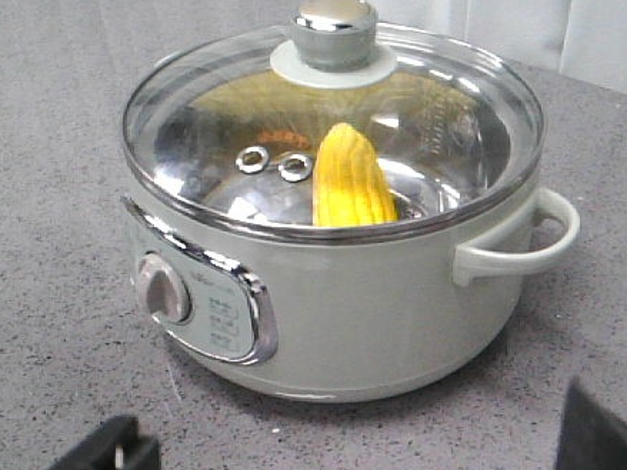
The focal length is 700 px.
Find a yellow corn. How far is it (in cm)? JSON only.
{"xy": [352, 195], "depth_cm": 38.4}
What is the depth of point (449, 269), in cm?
34.3
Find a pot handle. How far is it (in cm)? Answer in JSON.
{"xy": [476, 262], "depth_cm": 33.7}
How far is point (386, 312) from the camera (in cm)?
34.7
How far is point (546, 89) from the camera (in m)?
0.722
